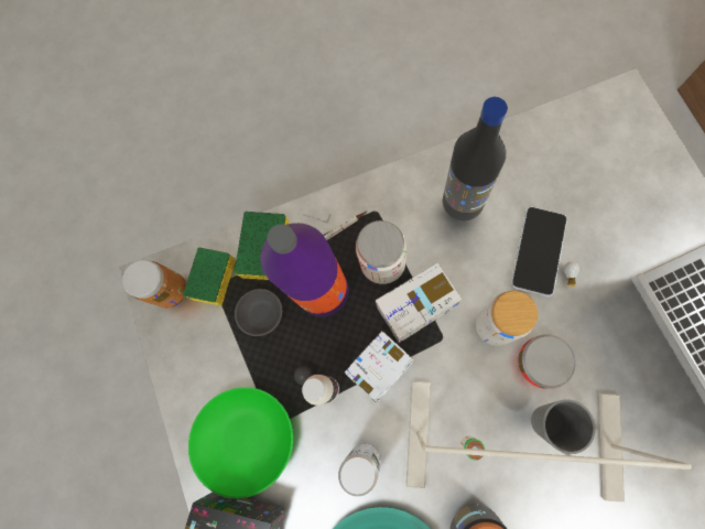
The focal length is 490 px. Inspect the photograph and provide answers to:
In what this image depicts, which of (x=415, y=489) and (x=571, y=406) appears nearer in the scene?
(x=571, y=406)

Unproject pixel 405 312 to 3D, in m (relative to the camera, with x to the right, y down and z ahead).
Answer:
(0.084, 0.074, 0.747)

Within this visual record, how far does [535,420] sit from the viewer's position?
26.08 inches

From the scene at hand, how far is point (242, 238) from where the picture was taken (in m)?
0.845

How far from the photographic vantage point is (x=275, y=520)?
2.316 feet

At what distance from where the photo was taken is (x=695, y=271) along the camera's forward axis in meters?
0.781

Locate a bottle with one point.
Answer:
[476, 163]

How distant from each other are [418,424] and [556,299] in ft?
1.036

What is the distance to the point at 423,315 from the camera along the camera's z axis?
0.743 metres

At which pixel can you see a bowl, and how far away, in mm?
(258, 312), 844 mm

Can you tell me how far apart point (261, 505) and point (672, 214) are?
0.846 meters

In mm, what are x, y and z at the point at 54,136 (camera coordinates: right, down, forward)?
(-1068, -463, 1857)

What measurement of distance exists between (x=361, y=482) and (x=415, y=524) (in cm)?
15.9

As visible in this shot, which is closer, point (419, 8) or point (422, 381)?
point (422, 381)

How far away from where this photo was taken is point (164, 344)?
0.851 metres

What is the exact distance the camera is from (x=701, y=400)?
2.434 ft

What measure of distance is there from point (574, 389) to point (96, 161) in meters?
1.742

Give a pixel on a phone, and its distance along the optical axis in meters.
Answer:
(539, 251), 0.820 meters

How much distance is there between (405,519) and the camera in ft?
2.395

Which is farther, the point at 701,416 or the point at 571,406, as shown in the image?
the point at 701,416
